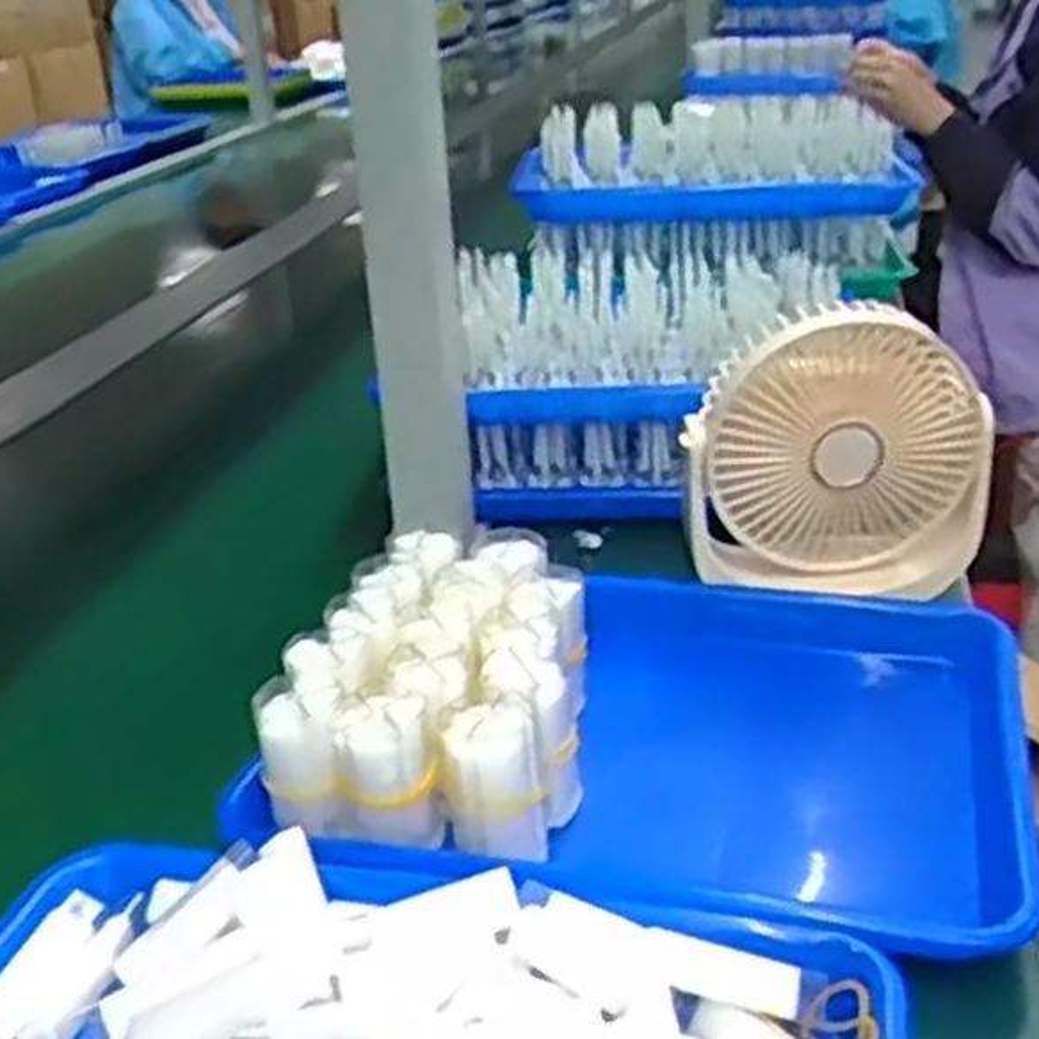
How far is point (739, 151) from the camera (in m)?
1.02
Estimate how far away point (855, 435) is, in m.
0.66
